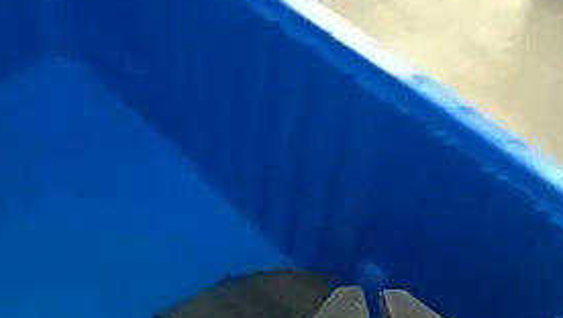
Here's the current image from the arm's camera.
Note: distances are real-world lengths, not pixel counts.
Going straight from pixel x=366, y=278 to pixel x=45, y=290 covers 230 mm.
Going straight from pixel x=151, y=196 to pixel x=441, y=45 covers 1925 mm.
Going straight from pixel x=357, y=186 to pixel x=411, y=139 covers 61 mm.
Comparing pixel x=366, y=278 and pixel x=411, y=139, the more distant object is pixel x=366, y=278.
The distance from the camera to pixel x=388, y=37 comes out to 2318 mm.
